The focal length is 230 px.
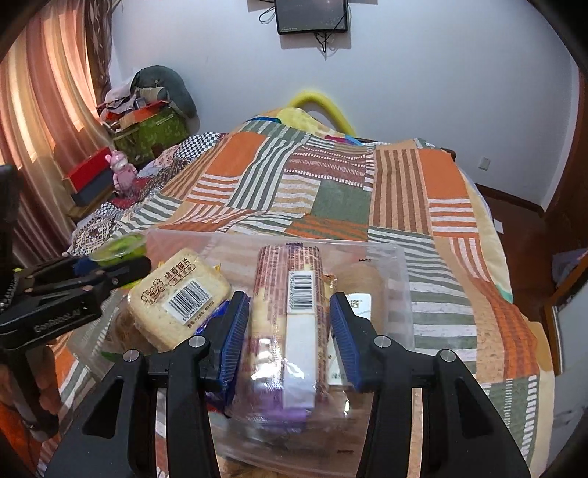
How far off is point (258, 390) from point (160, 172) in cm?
110.3

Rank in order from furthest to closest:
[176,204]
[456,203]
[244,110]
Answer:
[244,110]
[176,204]
[456,203]

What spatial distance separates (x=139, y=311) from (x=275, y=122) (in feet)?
2.260

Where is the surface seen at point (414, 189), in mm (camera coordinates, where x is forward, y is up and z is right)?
(430, 121, 277)

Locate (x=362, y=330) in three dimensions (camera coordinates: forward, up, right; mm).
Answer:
(86, -36, 31)

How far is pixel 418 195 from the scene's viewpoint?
0.419 m

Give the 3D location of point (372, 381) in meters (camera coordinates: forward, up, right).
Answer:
(0.062, -0.046, 0.028)

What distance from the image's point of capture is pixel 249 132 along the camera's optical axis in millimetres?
618

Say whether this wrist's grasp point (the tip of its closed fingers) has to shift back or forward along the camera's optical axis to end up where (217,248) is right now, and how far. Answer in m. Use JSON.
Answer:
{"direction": "forward", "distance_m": 0.068}

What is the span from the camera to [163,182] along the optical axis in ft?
2.627

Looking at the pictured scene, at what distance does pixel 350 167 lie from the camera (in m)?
0.490

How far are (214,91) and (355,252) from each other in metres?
1.661

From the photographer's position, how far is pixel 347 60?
0.967 m

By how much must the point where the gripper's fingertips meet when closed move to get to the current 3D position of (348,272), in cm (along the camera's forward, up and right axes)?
(2.6, 1.7, 4.2)

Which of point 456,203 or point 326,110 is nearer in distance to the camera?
point 456,203

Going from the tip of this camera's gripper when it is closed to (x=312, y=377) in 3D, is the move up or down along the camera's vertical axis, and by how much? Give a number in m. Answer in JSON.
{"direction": "down", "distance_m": 0.026}

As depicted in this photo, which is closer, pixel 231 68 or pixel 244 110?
pixel 231 68

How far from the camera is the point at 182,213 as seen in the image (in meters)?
0.478

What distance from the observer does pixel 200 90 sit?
1286mm

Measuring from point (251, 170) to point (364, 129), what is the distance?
3.628ft

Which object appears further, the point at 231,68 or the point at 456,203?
the point at 231,68

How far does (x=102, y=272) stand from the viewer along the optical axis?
0.370 ft

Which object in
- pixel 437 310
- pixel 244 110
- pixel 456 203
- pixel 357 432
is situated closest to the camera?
pixel 357 432

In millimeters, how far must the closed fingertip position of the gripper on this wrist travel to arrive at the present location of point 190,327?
73

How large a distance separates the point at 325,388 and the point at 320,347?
0.072 ft

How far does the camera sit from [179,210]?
19.18 inches

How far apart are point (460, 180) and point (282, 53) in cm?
126.5
